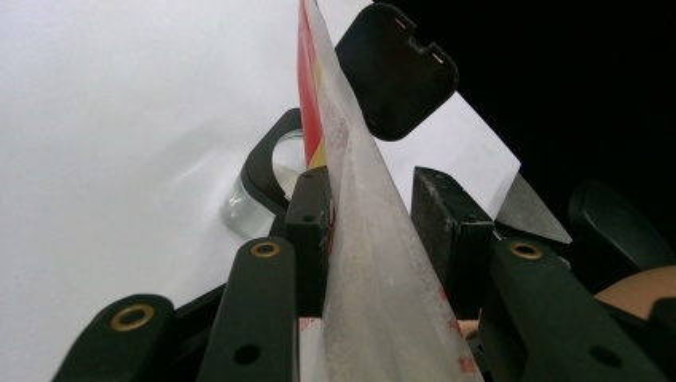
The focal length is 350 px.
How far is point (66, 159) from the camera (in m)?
0.230
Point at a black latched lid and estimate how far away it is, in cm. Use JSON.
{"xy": [400, 74], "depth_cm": 20.9}
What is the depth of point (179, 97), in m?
0.284
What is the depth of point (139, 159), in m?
0.252
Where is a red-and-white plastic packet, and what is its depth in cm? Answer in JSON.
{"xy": [386, 338], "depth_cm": 6.4}
